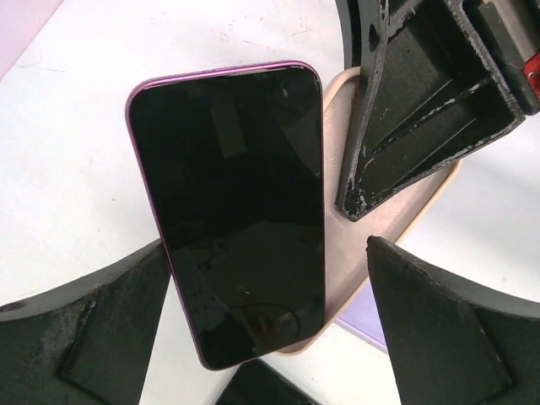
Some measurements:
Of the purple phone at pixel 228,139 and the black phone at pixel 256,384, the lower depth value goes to the purple phone.
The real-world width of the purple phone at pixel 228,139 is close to 6.5 cm.
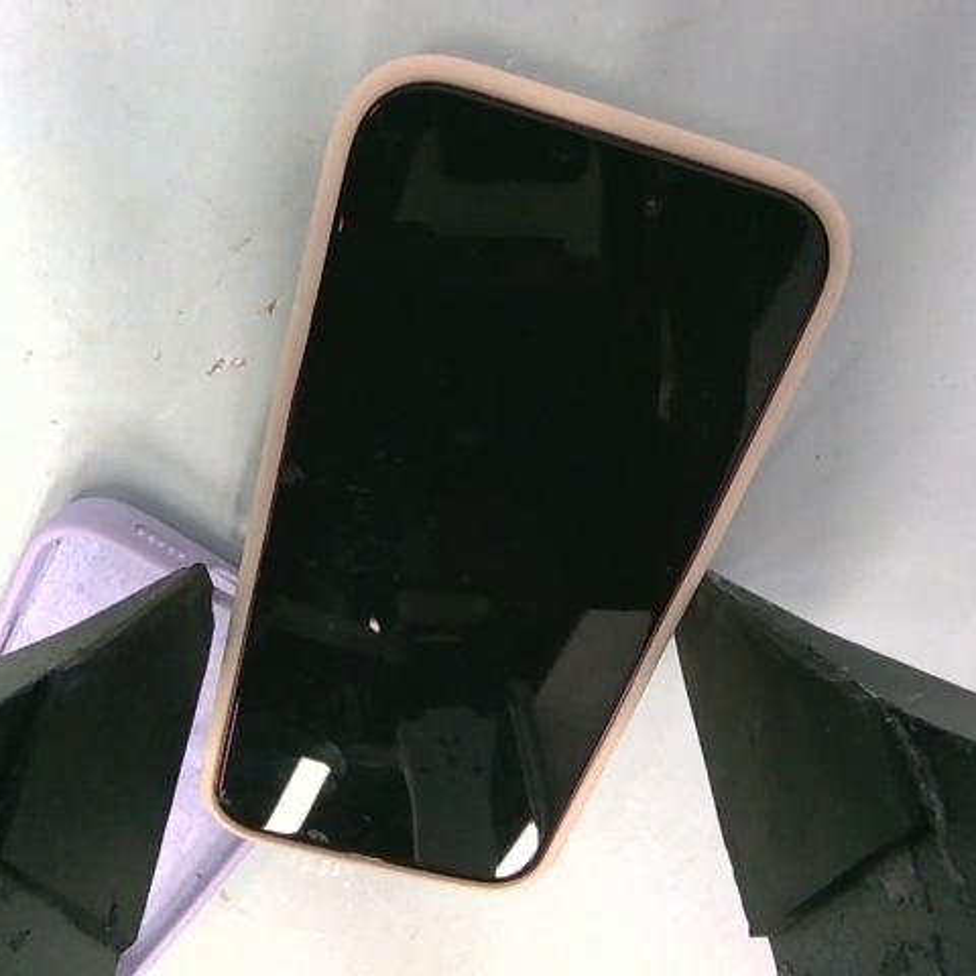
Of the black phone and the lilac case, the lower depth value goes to the black phone.
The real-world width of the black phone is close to 7.6 cm.
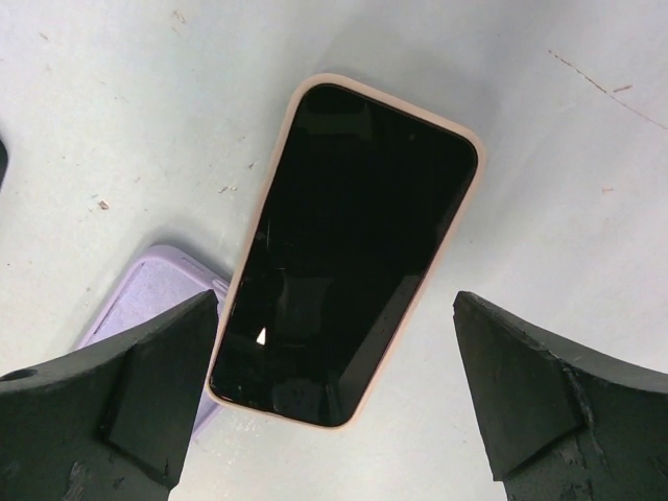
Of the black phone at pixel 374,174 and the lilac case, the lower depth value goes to the black phone.
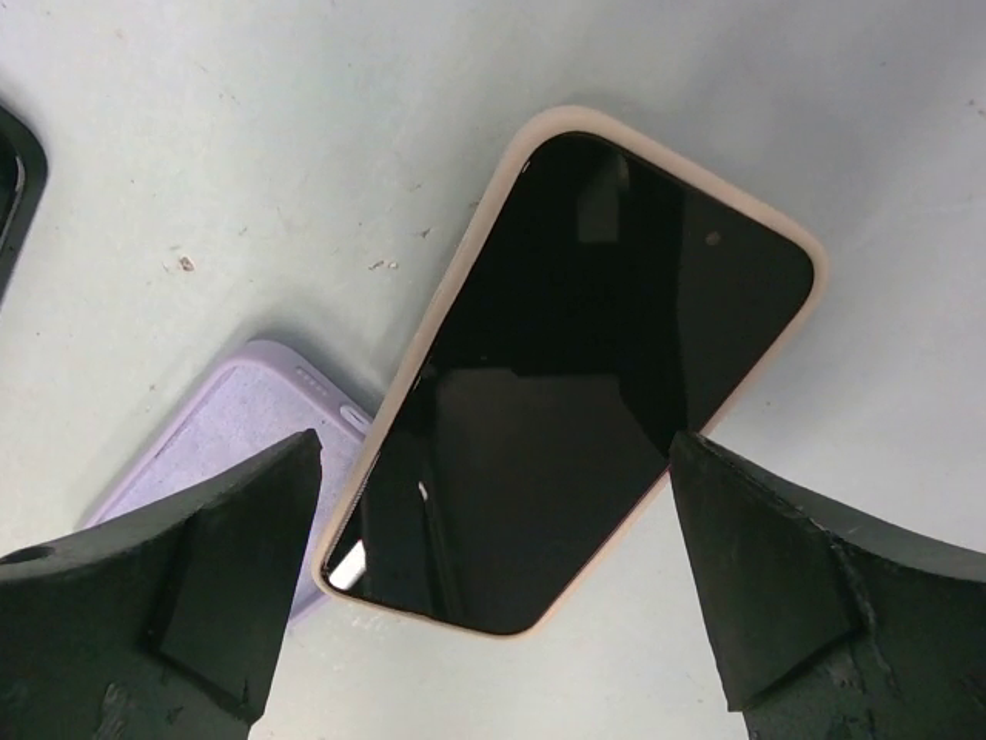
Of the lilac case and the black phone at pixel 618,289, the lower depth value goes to the black phone.
